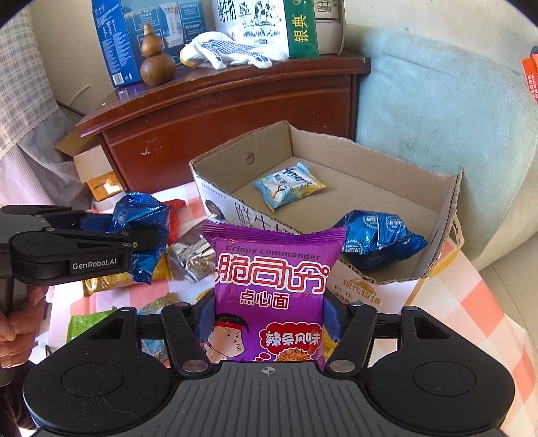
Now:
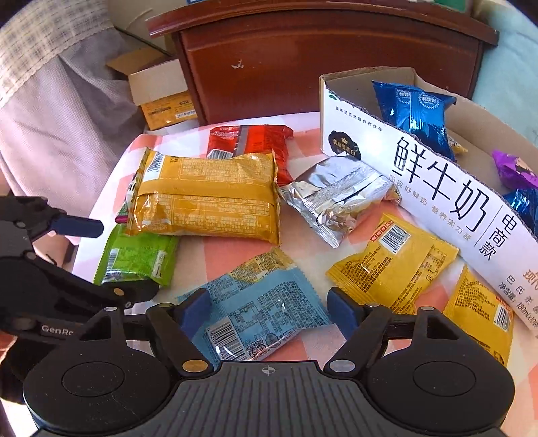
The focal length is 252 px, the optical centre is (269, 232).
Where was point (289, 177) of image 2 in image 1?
[175, 239]
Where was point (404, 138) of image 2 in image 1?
[237, 204]
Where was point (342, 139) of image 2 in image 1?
[212, 205]
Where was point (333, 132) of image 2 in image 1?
[206, 200]
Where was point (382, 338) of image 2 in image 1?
on the gripper
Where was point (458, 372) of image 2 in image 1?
on the gripper
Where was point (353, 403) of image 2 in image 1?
on the gripper
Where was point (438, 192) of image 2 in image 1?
hidden
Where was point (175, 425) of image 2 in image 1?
on the gripper
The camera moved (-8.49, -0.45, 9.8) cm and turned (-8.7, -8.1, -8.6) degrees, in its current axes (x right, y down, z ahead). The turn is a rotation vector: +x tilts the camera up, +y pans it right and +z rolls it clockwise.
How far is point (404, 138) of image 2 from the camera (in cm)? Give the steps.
In image 1: (237, 204)
Lens distortion: too large to triangulate
Depth ≈ 15.1 cm
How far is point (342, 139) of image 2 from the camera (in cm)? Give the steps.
In image 1: (212, 205)
Lens distortion: too large to triangulate
Depth ≈ 21.0 cm
